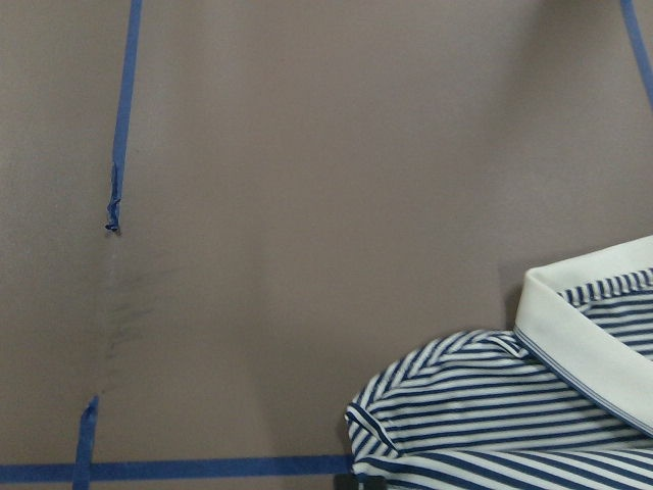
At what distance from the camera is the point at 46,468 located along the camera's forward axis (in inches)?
11.06

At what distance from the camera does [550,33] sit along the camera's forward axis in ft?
1.212

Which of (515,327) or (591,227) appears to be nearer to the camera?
(515,327)

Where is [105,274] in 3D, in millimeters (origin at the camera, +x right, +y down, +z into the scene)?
(-149, 18, 319)

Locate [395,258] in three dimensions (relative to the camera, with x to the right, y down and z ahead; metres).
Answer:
(0.045, 0.007, 0.315)

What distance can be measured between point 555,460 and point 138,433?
0.794ft

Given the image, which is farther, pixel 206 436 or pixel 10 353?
pixel 10 353

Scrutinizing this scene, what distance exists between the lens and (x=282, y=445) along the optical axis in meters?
0.280

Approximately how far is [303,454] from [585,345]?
0.181 metres

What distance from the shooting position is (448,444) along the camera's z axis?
274 mm

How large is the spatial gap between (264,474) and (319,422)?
0.140 feet

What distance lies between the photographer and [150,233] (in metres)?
0.327

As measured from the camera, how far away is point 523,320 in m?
0.295

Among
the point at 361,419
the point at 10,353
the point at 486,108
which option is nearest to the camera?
the point at 361,419

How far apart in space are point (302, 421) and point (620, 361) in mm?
195

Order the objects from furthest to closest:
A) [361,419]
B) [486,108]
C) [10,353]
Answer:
[486,108]
[10,353]
[361,419]

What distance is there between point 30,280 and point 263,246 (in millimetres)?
159

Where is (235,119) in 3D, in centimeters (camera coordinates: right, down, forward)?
(-6.9, -9.5, 35.4)

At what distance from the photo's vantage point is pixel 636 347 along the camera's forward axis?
29.2 cm

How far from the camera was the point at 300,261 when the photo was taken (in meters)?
0.316

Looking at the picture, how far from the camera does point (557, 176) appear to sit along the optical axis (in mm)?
330

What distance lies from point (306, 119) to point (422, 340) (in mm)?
179

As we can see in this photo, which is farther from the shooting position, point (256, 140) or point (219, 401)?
point (256, 140)
